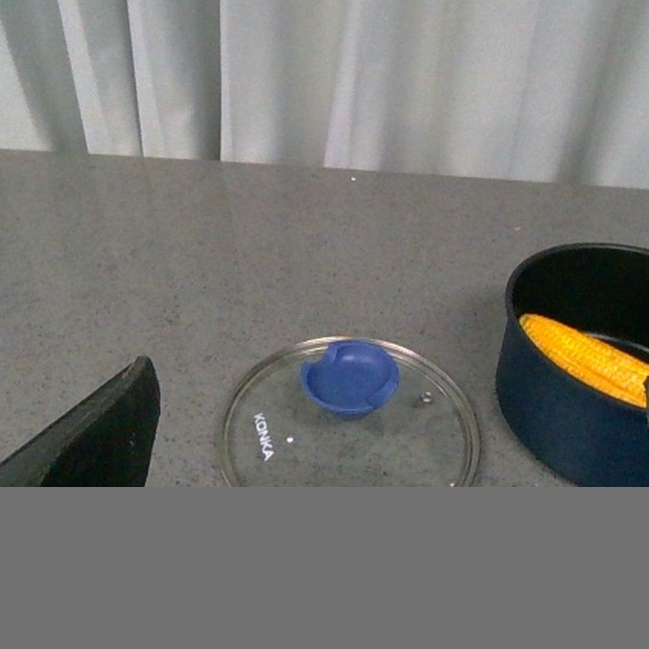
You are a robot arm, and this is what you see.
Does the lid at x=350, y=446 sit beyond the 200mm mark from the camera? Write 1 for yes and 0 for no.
1
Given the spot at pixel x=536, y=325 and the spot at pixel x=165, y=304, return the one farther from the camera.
spot at pixel x=165, y=304
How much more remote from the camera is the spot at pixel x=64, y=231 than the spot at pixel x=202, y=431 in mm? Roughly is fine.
232
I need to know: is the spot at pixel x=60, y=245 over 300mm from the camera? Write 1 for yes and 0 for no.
1
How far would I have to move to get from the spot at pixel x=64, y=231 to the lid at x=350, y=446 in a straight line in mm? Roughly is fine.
400
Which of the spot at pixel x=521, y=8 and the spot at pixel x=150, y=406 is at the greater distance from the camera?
spot at pixel x=521, y=8
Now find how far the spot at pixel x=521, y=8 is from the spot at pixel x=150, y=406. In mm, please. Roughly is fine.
631
